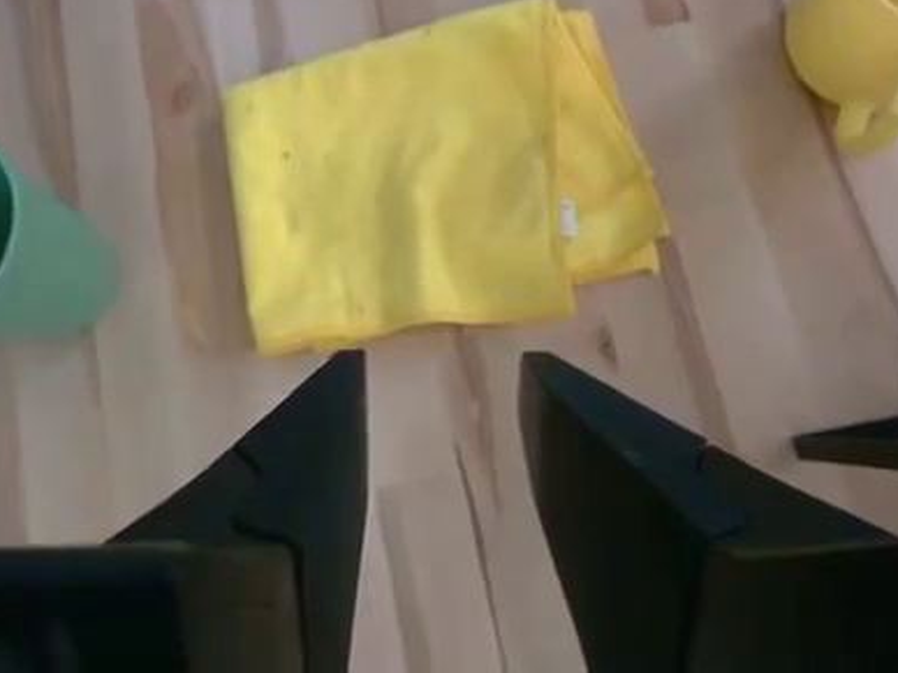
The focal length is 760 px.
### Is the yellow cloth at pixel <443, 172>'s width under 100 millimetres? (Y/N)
N

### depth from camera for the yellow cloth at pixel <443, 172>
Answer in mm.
393

